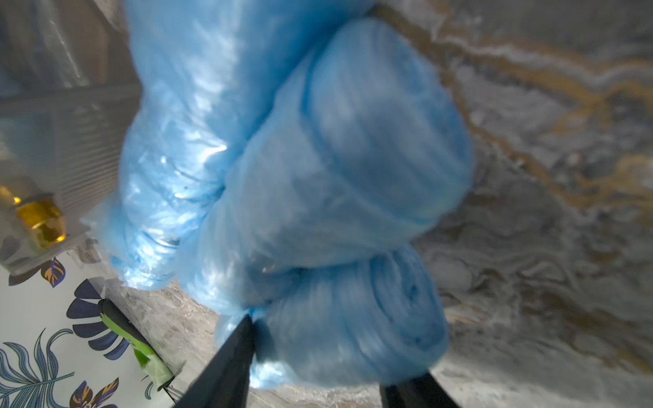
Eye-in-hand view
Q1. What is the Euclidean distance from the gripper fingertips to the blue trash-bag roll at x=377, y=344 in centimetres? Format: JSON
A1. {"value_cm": 4.4}

